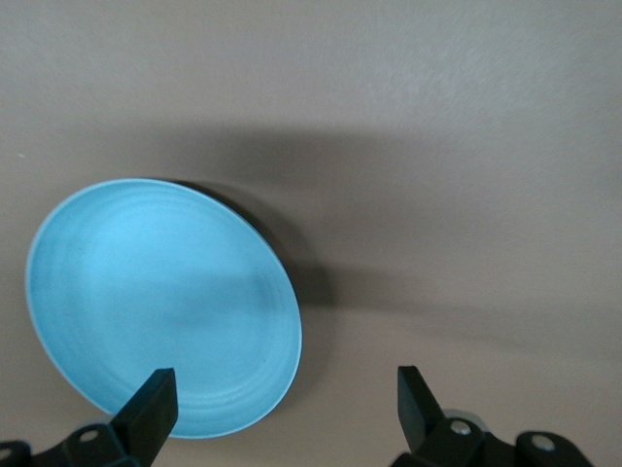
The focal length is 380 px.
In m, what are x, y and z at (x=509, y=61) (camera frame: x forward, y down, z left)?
(0.204, -0.095, -0.108)

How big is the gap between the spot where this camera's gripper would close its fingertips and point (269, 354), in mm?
119

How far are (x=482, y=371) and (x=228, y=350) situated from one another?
18.5 cm

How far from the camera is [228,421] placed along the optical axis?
0.933 ft

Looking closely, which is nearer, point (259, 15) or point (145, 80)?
point (259, 15)

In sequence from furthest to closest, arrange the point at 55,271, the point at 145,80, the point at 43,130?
the point at 55,271 > the point at 43,130 > the point at 145,80

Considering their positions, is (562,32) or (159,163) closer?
(562,32)

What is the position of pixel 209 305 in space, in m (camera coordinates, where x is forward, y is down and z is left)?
(0.277, 0.052, 0.077)

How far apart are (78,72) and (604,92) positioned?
31.4 centimetres

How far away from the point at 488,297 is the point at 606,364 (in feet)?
0.301

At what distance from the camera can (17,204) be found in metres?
0.279

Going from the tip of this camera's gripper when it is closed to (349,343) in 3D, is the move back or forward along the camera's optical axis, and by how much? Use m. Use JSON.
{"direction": "forward", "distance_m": 0.108}

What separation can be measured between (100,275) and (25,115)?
122 mm

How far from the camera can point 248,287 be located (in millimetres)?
268

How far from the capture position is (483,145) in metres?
0.219

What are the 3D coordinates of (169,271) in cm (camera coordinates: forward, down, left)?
(27.4, 2.7, 10.5)

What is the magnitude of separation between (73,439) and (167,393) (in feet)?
0.133

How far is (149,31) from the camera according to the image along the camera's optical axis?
0.228 meters

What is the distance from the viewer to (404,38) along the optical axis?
0.684 ft

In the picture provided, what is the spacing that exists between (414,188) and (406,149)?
0.024 m

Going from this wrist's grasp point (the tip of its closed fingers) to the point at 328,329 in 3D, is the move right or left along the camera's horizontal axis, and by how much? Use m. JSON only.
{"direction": "right", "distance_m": 0.022}

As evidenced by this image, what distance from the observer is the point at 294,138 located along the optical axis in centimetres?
23.4

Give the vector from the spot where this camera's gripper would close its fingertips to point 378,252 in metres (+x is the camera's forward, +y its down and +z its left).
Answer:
(0.084, -0.048, -0.054)

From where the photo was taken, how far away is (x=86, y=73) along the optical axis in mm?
241

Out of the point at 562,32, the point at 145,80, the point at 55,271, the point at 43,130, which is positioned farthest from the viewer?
the point at 55,271

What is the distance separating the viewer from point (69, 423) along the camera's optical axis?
341mm
